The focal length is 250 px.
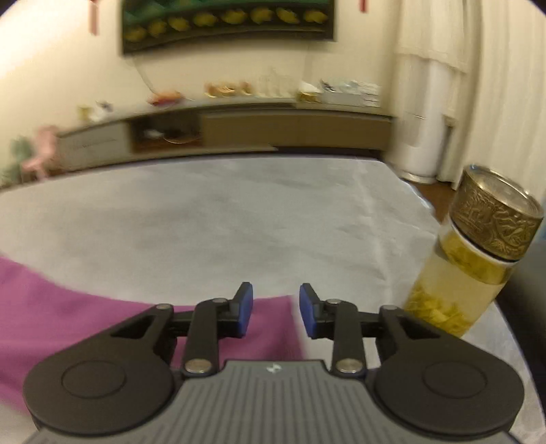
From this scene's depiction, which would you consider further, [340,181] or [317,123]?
[317,123]

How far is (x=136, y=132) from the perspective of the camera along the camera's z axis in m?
1.40

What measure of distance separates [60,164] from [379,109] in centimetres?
264.0

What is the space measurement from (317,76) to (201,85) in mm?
810

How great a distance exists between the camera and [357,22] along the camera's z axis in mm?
1239

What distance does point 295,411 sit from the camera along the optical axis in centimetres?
4.4

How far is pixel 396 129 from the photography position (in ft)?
4.61

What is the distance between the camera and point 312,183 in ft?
1.29

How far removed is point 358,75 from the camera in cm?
149.8

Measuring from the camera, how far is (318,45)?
1369 millimetres

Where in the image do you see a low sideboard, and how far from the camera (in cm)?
(239,130), 137.5 cm

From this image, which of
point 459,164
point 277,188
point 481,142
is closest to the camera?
point 277,188

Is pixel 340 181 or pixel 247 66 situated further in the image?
pixel 247 66

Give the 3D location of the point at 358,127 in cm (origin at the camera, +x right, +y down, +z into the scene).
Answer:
(51.6, -62.2, 137.6)

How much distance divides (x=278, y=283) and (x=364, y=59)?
6.058 ft

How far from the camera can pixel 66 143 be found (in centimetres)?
132.4

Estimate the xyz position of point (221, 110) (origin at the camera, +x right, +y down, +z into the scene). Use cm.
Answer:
(-28.7, -69.2, 132.3)

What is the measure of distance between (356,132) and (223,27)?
3.566ft
